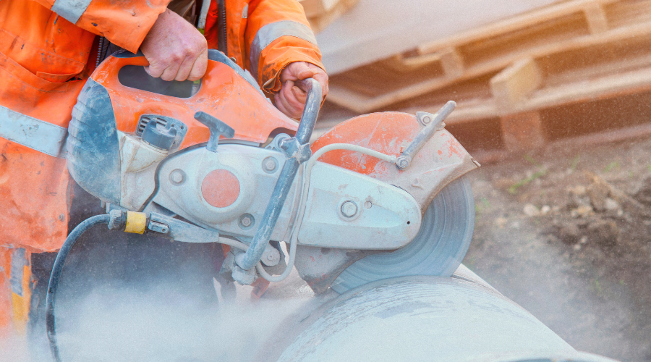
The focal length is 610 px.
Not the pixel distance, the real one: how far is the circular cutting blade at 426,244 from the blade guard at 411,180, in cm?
Roughly 12.7 cm in a straight line.
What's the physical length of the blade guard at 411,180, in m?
It comes to about 0.323 m.
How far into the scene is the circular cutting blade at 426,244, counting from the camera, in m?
About 1.066 m from the camera.
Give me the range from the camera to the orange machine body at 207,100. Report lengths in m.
It's roughly 1.017 m from the lens.
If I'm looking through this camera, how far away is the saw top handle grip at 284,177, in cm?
The camera is 94.2 cm from the saw top handle grip at 284,177.
